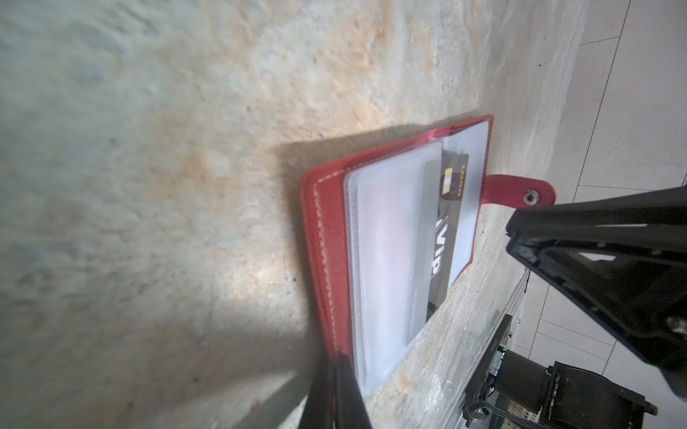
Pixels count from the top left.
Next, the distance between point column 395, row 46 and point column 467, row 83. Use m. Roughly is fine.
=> 0.07
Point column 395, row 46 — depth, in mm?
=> 84
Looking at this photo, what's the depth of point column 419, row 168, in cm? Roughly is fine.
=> 10
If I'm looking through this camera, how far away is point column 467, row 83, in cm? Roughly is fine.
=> 13
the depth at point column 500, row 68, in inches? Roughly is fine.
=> 6
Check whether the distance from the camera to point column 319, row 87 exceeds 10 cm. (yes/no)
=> no
